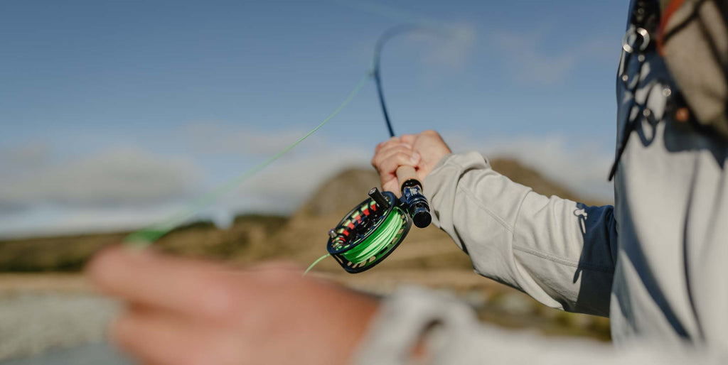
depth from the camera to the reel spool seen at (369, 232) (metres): 0.57
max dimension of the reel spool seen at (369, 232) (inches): 3
